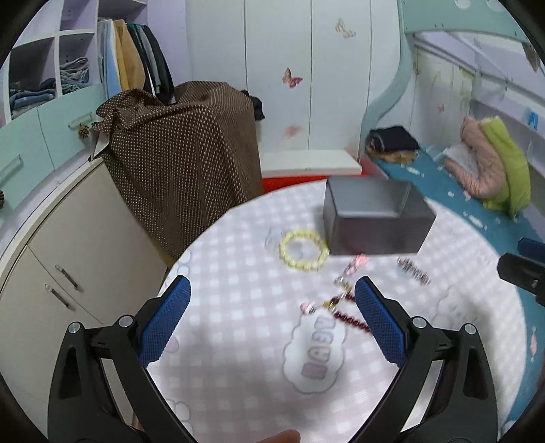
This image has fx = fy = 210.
- measured depth of the round counter near x=238, y=340: 181 mm
- the spot at x=227, y=63 z-depth: 974 mm
- closer one (the spot at x=258, y=84, the spot at x=406, y=240): the spot at x=406, y=240
- Euclidean distance the round counter near x=238, y=340 to the spot at x=406, y=240: 234 mm
- the spot at x=366, y=159 z-depth: 1260 mm
- viewer distance to the spot at x=206, y=160: 581 mm
